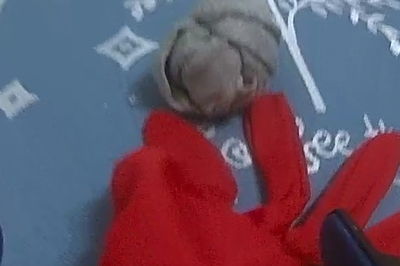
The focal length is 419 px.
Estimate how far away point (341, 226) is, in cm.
9.8
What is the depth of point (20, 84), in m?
0.20
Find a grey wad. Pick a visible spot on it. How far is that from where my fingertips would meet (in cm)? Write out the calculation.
Where the fingertips would meet: at (160, 206), depth ≈ 13.1 cm
Grey wad: at (220, 69), depth ≈ 16.1 cm
Forward = object depth − fingertip depth = 16.1 − 13.1 = 3.0 cm
Right of the fingertips ≈ 2.3 cm
Down from the fingertips ≈ -4.6 cm
Straight-line distance = √(forward² + right² + down²) = √(3.0² + 2.3² + (-4.6)²) = 6.0 cm
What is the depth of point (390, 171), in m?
0.15
